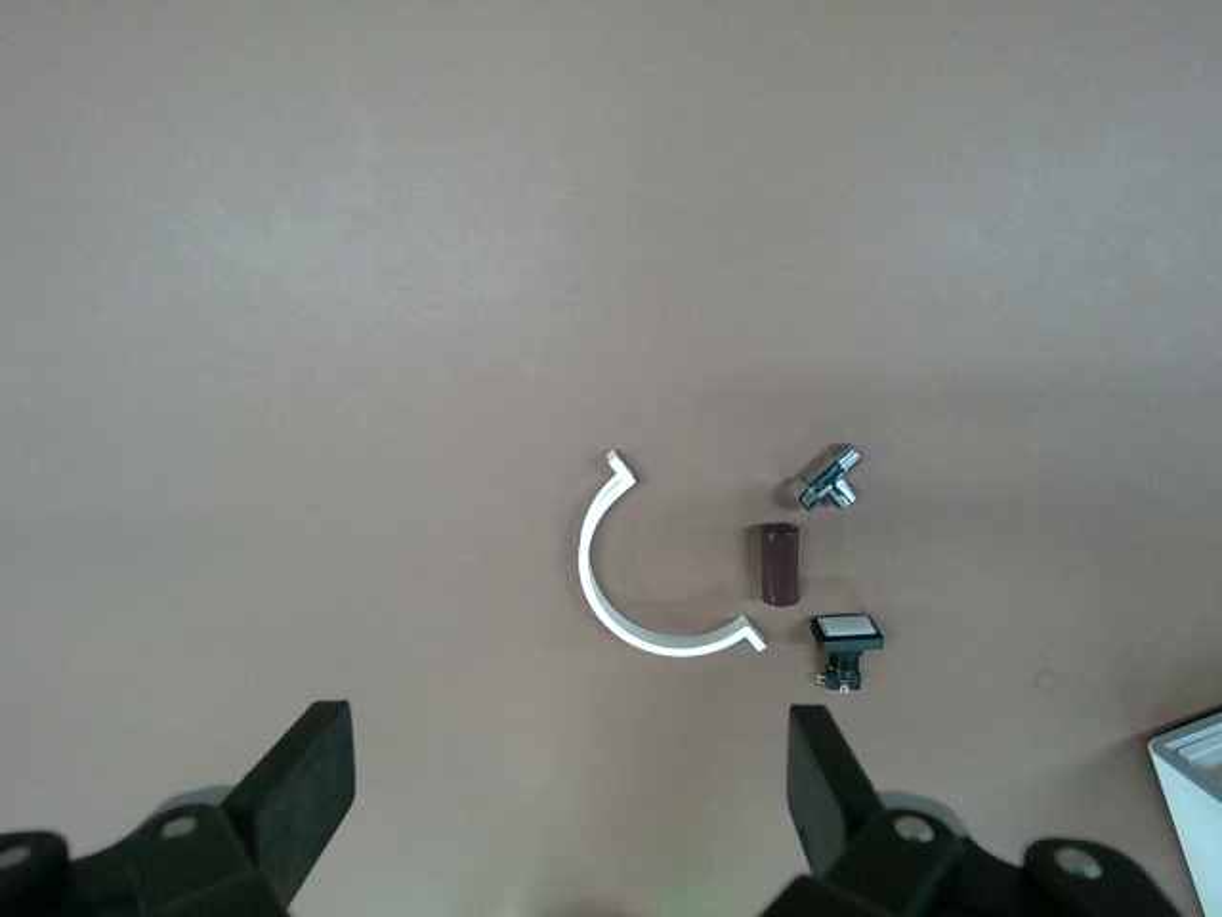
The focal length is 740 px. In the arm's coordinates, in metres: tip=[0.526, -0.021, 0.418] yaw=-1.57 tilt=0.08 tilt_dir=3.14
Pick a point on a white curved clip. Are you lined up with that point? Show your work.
White curved clip: at (669, 644)
Spot straight below the gripper: (604, 454)
Offset right in the picture ~ 0.049 m
Offset up in the picture ~ -0.155 m
Picture right, in the arm's axes = (cos(yaw), sin(yaw)) = (cos(-1.57), sin(-1.57)) = (0.001, -1.000)
Picture up, in the arm's axes = (-sin(yaw), cos(yaw)) = (1.000, 0.001)
Move = offset right * picture right + offset up * picture up = 0.049 * (0.001, -1.000) + (-0.155) * (1.000, 0.001) = (-0.155, -0.049) m
Target = tip + move = (0.526, -0.021) + (-0.155, -0.049) = (0.371, -0.070) m
Length of the move = sqrt((-0.155)**2 + (-0.049)**2) = 0.163 m
Lined up (within 0.02 m)? 0.163 >= 0.02, so no
